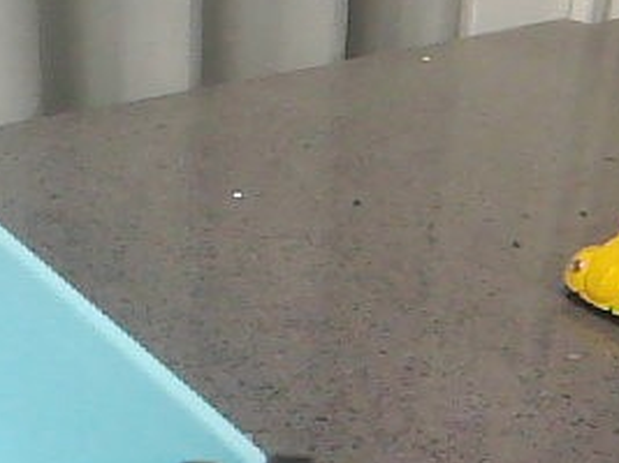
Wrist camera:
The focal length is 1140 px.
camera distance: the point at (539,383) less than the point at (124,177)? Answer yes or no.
Yes.
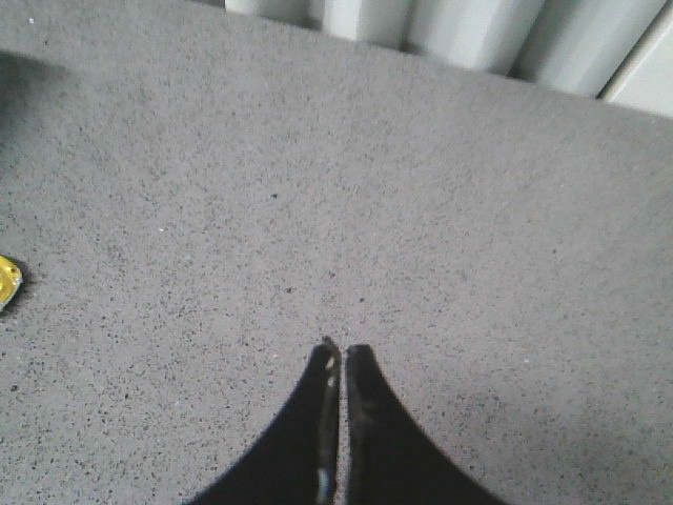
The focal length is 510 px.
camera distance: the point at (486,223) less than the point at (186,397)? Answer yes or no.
No.
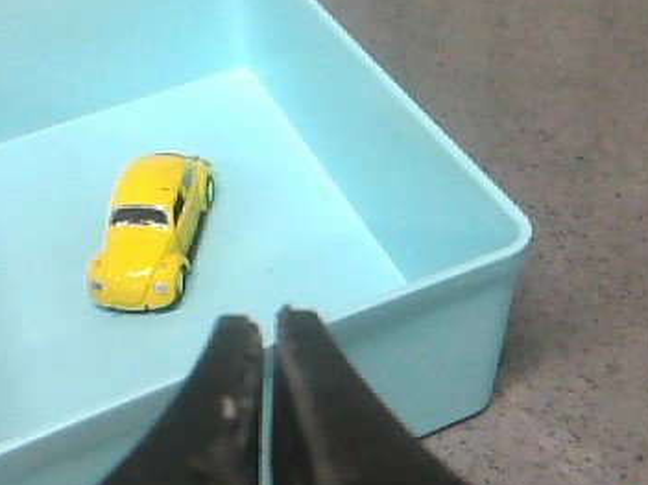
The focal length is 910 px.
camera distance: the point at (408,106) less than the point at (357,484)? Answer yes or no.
No.
